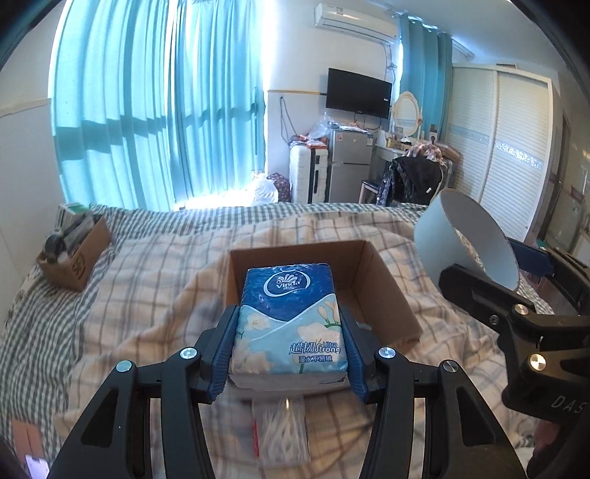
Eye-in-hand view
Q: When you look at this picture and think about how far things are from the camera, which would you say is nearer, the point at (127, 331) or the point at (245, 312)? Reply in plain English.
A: Going with the point at (245, 312).
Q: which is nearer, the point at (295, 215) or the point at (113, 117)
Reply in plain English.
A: the point at (295, 215)
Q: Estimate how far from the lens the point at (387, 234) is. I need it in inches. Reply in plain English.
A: It's roughly 19.5 inches from the lens.
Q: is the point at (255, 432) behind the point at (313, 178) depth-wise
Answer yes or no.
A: No.
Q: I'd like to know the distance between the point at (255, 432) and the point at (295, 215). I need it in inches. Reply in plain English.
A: Close to 18.8 inches.
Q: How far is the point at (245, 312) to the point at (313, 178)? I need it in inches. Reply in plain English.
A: 75.9 inches or so.
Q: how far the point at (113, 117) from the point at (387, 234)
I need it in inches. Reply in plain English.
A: Somewhere around 54.1 inches.
